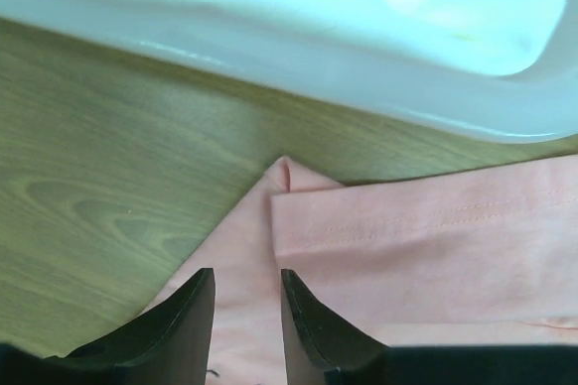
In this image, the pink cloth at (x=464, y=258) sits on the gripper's right.
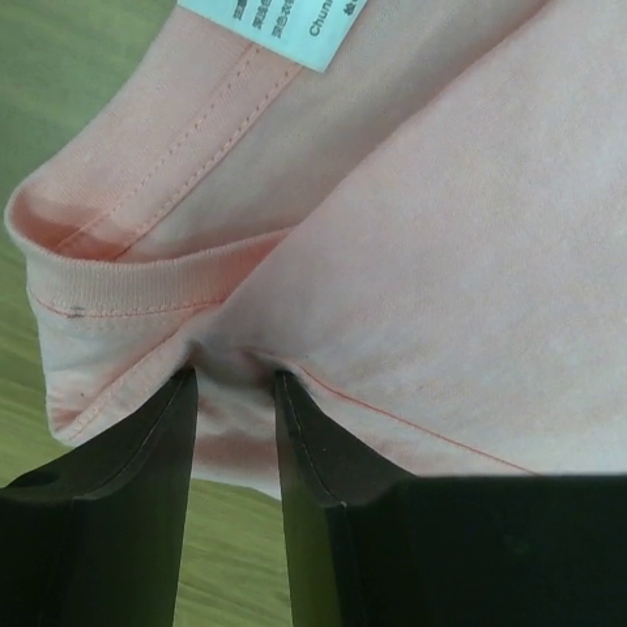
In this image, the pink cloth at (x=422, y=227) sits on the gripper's right.
